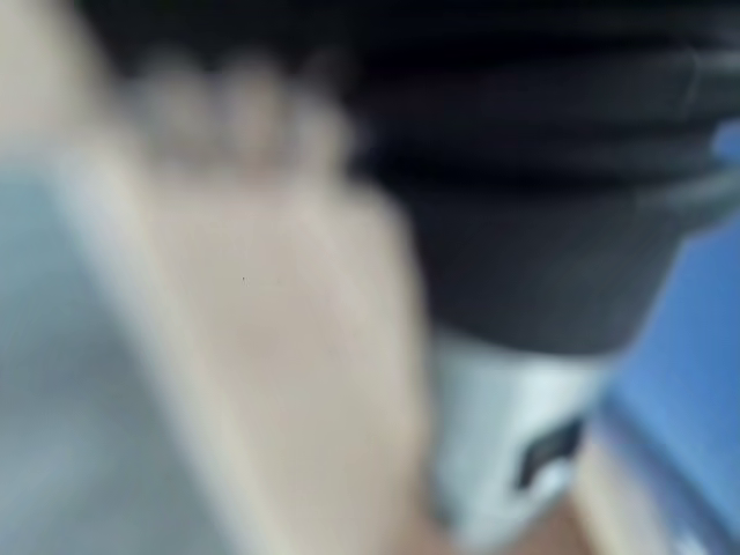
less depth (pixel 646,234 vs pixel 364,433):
pixel 646,234
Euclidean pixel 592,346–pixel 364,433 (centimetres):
7.7
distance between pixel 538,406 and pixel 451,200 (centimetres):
5.3
